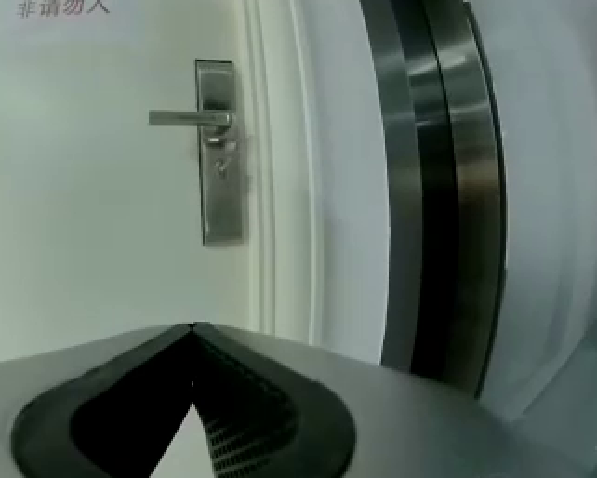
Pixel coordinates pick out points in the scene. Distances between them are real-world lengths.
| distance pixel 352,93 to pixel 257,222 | 325 millimetres |
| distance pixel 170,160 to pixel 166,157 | 9 millimetres |
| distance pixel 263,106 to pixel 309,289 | 327 millimetres |
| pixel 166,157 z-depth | 408 millimetres |
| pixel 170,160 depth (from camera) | 412 millimetres |
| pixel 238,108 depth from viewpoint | 455 millimetres |
